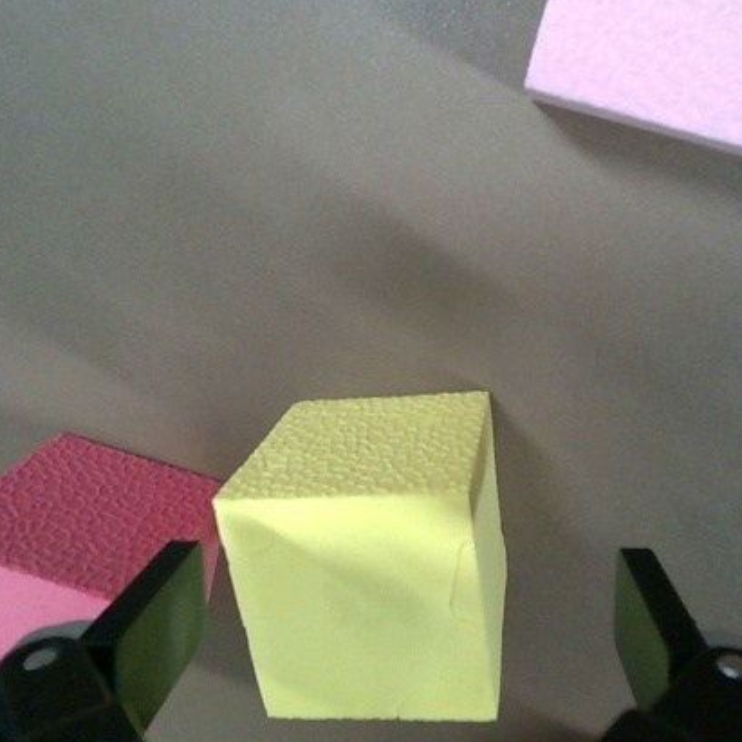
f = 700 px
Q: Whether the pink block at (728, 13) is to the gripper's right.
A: Yes.
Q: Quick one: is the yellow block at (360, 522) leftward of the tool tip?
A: Yes.
